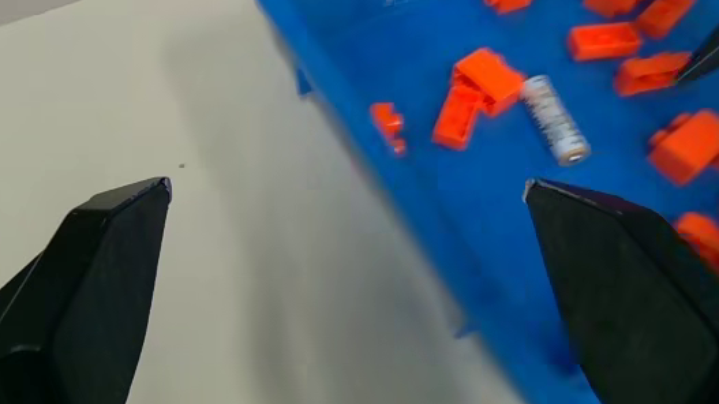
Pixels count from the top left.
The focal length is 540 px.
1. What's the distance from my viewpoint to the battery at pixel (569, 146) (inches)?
9.3 inches
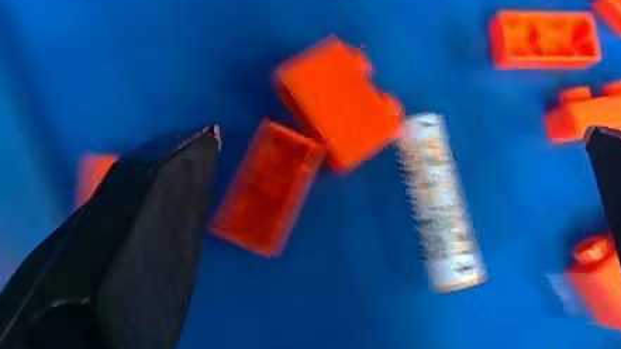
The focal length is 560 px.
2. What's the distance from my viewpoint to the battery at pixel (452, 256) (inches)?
5.5 inches
